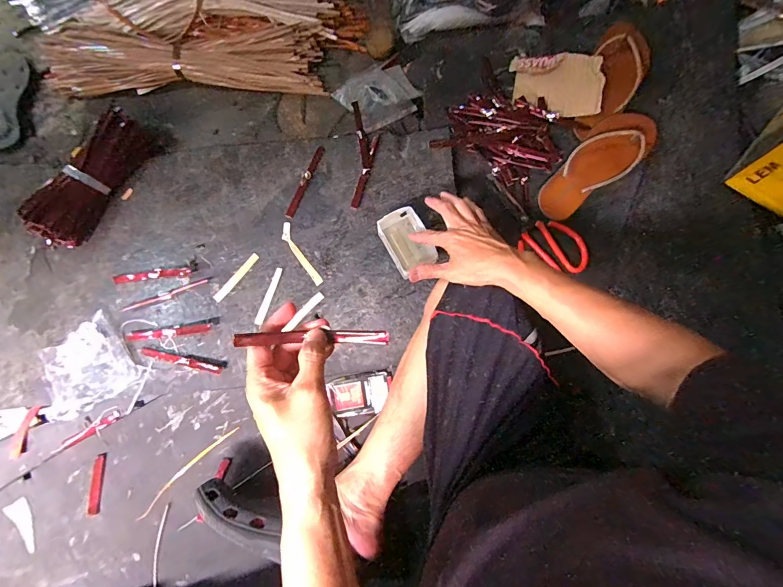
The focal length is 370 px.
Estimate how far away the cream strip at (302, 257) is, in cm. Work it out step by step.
Edges: (283, 223), (319, 285)
True size ≈ 12.4 cm
Size in pixels = √((319 - 283)² + (285 - 223)²) = 72 px
Distance from the camera = focal length · true size / size in pixels = 370 · 12.4 / 72 = 63.7 cm
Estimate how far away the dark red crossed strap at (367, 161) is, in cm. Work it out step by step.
Edges: (356, 101), (355, 209)
True size ≈ 19.2 cm
Size in pixels = √((356 - 355)² + (209 - 101)²) = 108 px
Distance from the camera = focal length · true size / size in pixels = 370 · 19.2 / 108 = 65.8 cm
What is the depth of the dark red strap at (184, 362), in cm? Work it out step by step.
Edges: (141, 352), (226, 368)
True size ≈ 13.9 cm
Size in pixels = √((226 - 141)² + (368 - 352)²) = 86 px
Distance from the camera = focal length · true size / size in pixels = 370 · 13.9 / 86 = 59.8 cm
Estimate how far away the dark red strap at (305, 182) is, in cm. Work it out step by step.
Edges: (322, 146), (287, 218)
True size ≈ 14.3 cm
Size in pixels = √((322 - 287)² + (218 - 146)²) = 80 px
Distance from the camera = focal length · true size / size in pixels = 370 · 14.3 / 80 = 66.1 cm
